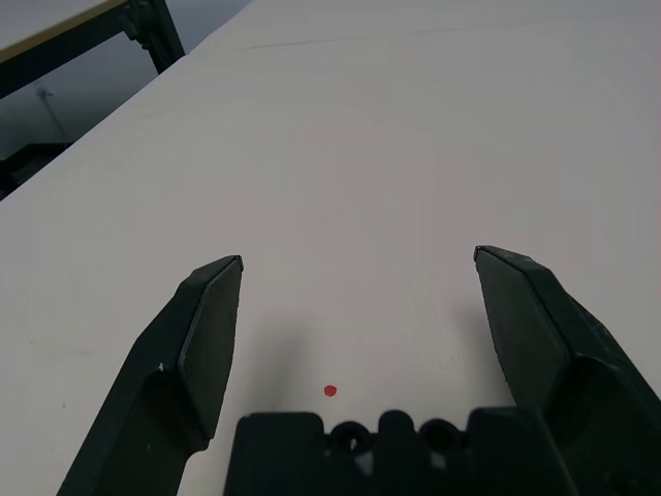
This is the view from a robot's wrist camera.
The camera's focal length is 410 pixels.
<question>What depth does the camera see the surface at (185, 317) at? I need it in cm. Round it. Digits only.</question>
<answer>9</answer>
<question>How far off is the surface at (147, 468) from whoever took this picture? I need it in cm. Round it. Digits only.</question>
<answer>7</answer>
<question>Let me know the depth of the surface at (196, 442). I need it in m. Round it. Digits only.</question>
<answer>0.09</answer>
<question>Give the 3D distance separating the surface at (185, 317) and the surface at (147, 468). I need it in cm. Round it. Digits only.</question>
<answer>3</answer>
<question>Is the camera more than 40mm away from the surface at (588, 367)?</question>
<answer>yes</answer>
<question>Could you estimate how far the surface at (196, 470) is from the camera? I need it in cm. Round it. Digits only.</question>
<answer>13</answer>
